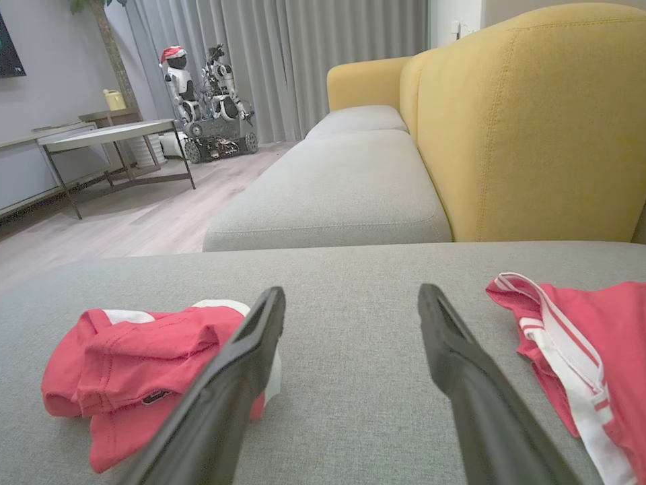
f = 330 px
### I want to know how far the spot at pixel <41, 180> is from the camera.
Close to 8ft.

### Can you tell me which is farther away, the spot at pixel <46, 162> or the spot at pixel <605, 176>?
Farther: the spot at pixel <46, 162>

### Which is the more faraway one, the spot at pixel <87, 21> or the spot at pixel <387, 333>?
The spot at pixel <87, 21> is farther.

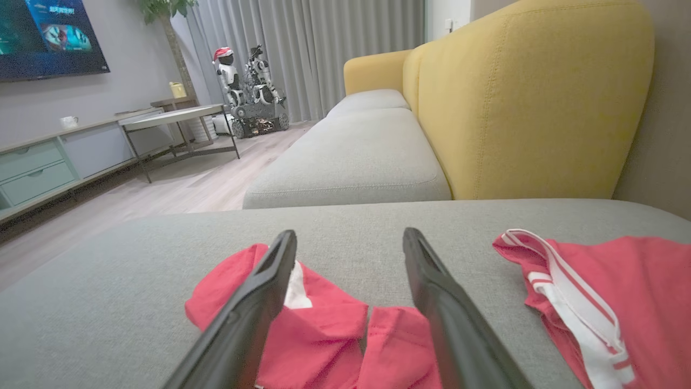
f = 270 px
### Can you tell me which is farther away, the spot at pixel <57, 341> or the spot at pixel <183, 248>?
Farther: the spot at pixel <183, 248>

### Which is the more faraway one, the spot at pixel <532, 44> or the spot at pixel <481, 108>?
The spot at pixel <481, 108> is farther.

